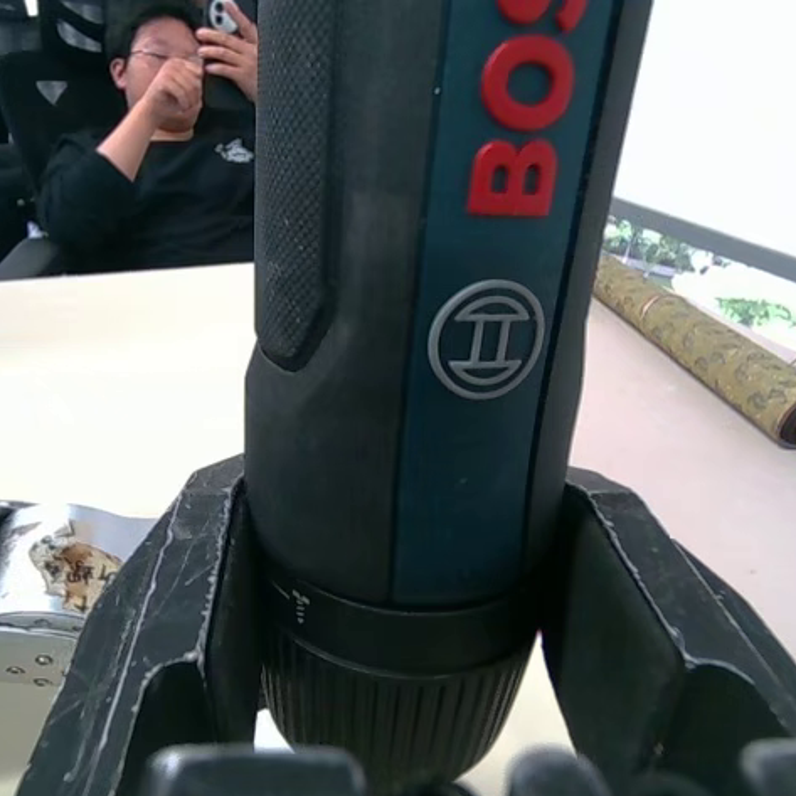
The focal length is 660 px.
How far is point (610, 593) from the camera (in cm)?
6.7
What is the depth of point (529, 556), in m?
0.074
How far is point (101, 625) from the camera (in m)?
0.062
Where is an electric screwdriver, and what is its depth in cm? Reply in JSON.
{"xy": [441, 138], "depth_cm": 5.6}
